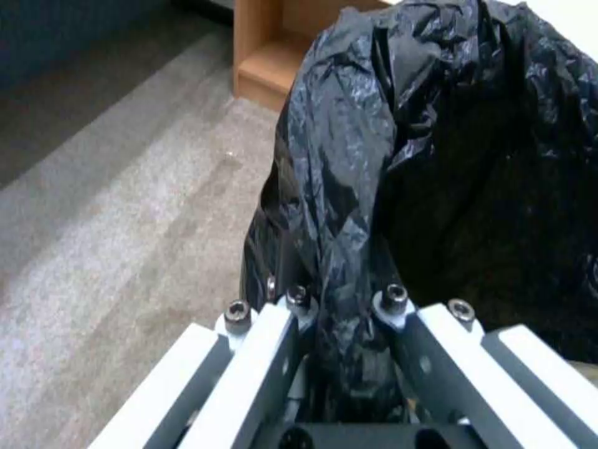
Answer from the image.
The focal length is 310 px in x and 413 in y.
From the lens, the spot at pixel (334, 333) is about 9 centimetres away.
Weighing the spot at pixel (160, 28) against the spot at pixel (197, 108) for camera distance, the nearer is the spot at pixel (197, 108).
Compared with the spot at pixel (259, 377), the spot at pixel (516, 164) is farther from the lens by 10 centimetres.
